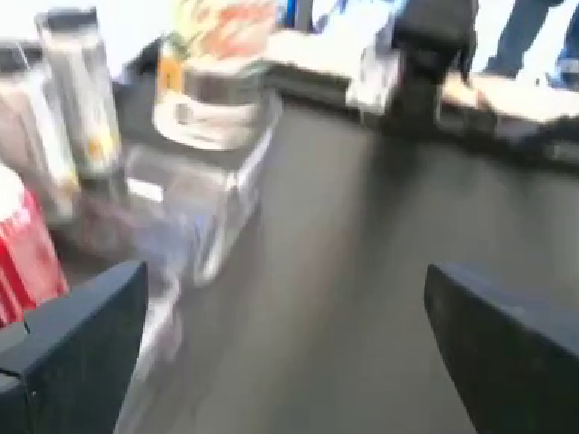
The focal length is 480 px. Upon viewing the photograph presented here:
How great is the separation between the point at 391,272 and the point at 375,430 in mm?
149

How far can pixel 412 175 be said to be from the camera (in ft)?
1.85

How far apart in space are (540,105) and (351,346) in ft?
1.61

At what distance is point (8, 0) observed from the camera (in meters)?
2.57

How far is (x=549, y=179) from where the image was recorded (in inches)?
23.00

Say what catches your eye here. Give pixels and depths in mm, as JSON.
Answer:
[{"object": "silver cans", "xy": [45, 93], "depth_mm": 355}]

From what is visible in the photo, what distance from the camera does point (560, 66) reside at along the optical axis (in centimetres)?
238.5

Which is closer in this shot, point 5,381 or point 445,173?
point 5,381

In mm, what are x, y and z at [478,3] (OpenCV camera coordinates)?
(196, -224, 517)

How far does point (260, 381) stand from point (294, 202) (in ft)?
0.66

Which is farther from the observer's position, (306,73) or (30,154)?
(306,73)

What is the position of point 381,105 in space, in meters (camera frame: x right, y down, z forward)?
(0.114, -0.142, 0.620)

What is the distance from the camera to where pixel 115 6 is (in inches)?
103.67

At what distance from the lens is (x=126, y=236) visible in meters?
0.45

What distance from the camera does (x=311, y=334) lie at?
403mm

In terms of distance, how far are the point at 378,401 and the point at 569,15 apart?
2537mm

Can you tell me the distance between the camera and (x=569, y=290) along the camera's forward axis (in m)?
0.47
